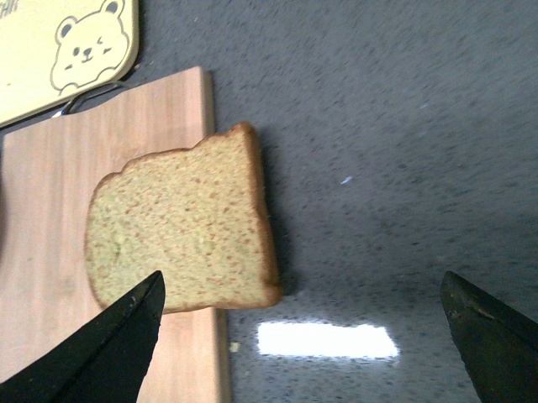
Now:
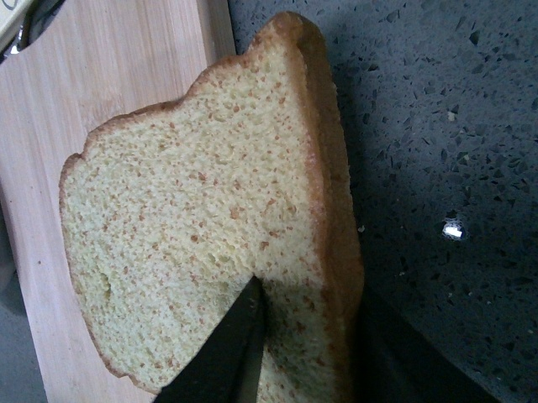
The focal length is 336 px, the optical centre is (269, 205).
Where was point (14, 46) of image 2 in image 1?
[59, 112]
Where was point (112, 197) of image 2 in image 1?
[137, 194]
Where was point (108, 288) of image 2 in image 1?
[117, 250]
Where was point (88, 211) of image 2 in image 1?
[115, 204]
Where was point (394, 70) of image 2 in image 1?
[285, 149]
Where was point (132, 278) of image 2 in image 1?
[141, 238]
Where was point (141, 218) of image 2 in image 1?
[156, 203]
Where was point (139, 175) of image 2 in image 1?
[160, 180]
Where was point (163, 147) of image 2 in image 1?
[178, 167]
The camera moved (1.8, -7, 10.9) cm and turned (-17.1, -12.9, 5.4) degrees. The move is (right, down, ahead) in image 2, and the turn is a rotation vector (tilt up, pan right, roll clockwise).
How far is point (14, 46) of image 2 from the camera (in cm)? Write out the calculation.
Same point in image 1: (59, 112)
Lens distortion: small
Without the rotation = (59, 112) rotated by (17.1, 12.9, -5.4) degrees = (123, 27)
Parallax in x = 123 − 14 = 109 px
Pixels from centre = 123 − 269 = -146 px
Depth = (focal length × move right − pixels from centre × move ahead) / parallax = (336 × 1.8 − (-146) × 10.9) / 109 = (604.8 − (-1591.4)) / 109 = 2196.2 / 109 = 20.1 cm
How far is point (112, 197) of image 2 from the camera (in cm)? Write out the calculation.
Same point in image 1: (137, 194)
Lens distortion: small
Without the rotation = (137, 194) rotated by (17.1, 12.9, -5.4) degrees = (209, 102)
Parallax in x = 209 − 112 = 97 px
Pixels from centre = 209 − 269 = -60 px
Depth = (focal length × move right − pixels from centre × move ahead) / parallax = (336 × 1.8 − (-60) × 10.9) / 97 = (604.8 − (-654)) / 97 = 1258.8 / 97 = 13.0 cm
